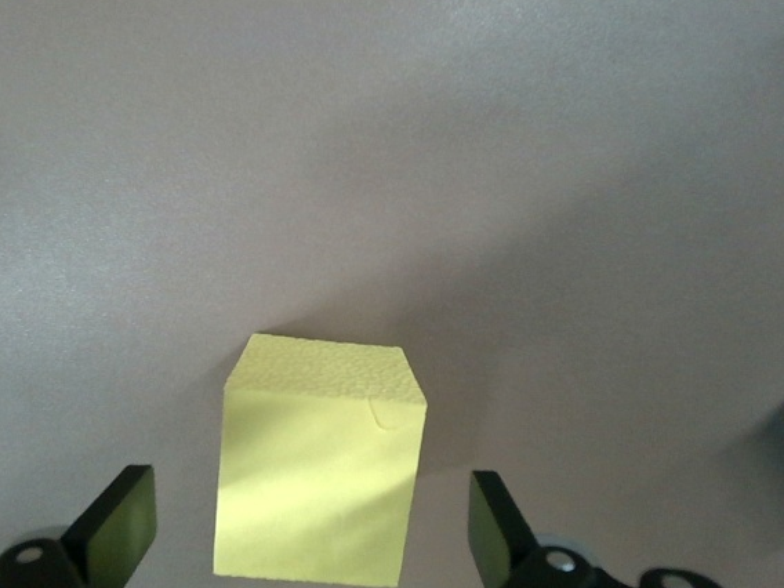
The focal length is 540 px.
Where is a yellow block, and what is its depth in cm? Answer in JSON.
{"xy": [322, 417], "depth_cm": 15.7}
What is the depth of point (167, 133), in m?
0.195
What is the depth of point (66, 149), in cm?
19.6
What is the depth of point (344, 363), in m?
0.187
